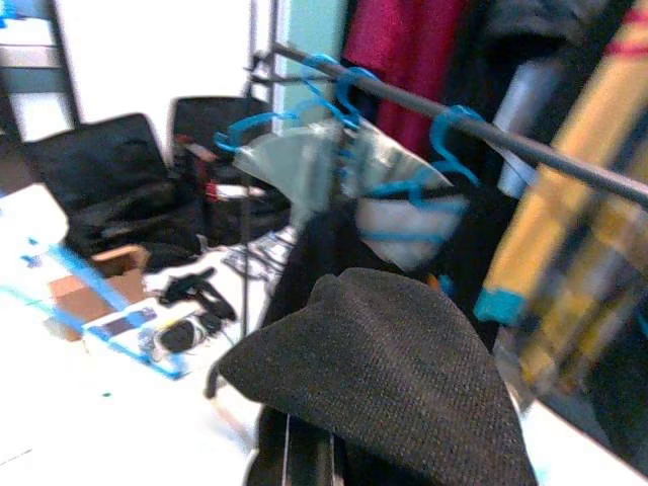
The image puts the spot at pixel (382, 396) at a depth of 2.8 inches.
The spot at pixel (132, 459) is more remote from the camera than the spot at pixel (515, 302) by 20.1 inches.
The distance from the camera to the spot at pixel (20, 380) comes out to 44.4 inches.
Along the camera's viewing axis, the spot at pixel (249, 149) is 25.2 inches out.
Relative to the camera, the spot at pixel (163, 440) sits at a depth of 40.6 inches.
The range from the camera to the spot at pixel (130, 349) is 48.1 inches.
